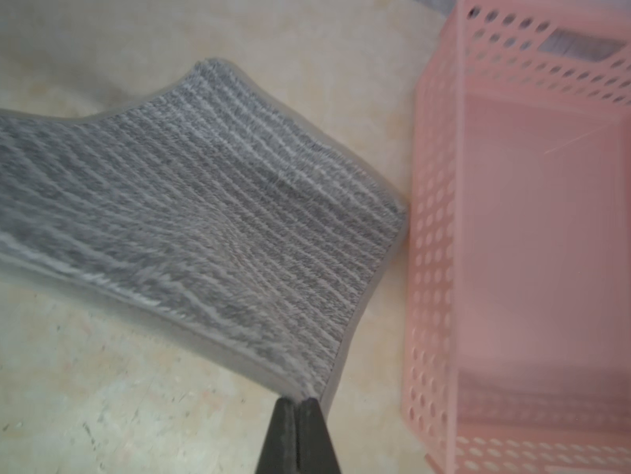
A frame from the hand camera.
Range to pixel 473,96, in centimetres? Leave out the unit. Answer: 28.3
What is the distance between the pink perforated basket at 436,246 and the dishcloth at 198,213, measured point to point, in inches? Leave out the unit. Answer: 7.3
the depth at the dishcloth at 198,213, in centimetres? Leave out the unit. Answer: 21.1
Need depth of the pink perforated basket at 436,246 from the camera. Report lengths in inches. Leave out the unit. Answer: 7.8
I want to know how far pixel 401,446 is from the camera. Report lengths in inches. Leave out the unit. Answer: 9.0
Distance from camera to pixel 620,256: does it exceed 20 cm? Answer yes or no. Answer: yes
